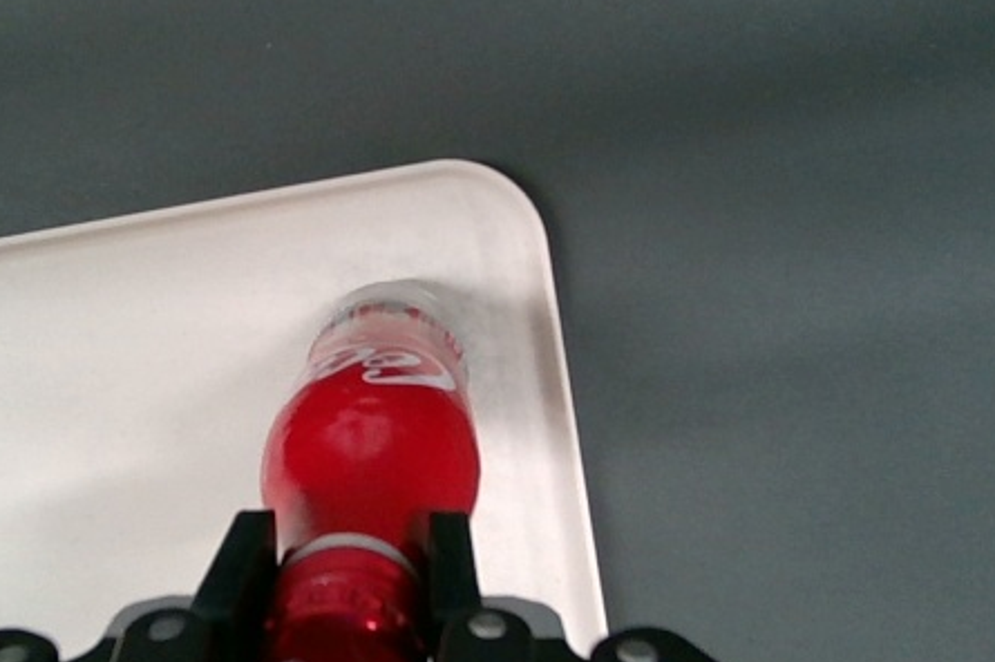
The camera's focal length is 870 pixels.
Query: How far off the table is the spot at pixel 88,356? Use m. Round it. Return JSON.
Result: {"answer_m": 0.00}
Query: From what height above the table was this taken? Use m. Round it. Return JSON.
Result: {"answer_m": 0.31}
